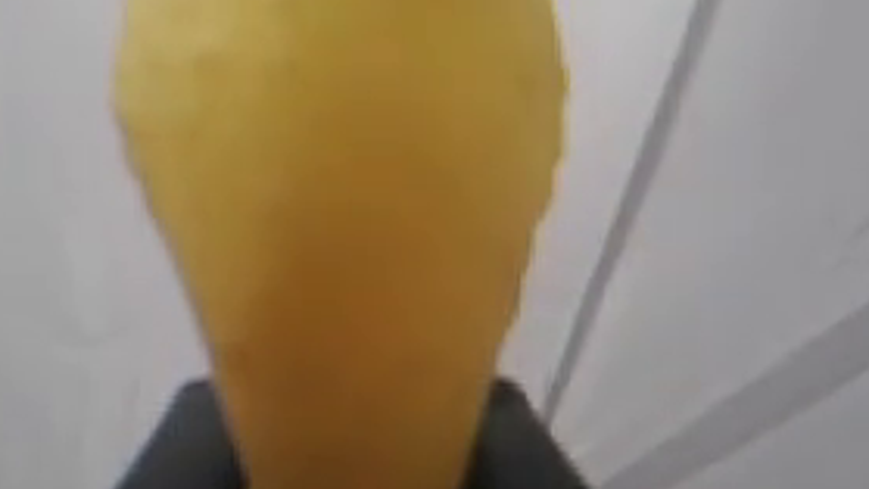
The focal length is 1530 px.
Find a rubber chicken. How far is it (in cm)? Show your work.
Position in the image: (341, 73)
Edge pixels: (173, 249), (549, 188)
Apparent span = √((549 - 173)² + (249 - 188)²) = 381 px
Physical span ≈ 2.3 cm
Depth = focal length · physical span / apparent span = 1530 · 2.3 / 381 = 9.2 cm
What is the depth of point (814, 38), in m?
0.38
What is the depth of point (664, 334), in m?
0.40
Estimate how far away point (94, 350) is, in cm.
54.3
